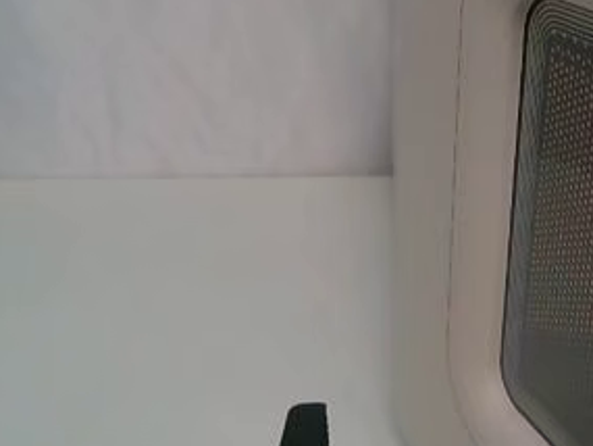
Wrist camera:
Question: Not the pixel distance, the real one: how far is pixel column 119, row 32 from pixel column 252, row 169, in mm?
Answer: Straight line: 124 millimeters.

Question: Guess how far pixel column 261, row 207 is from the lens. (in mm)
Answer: I'd say 537 millimeters.

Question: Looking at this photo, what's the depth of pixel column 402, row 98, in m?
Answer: It's 0.266 meters away.

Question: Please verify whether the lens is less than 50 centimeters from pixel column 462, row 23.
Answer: Yes

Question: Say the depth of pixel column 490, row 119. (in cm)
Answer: 23.9 centimeters.

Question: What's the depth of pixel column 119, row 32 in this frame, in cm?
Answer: Looks like 53.8 centimeters.

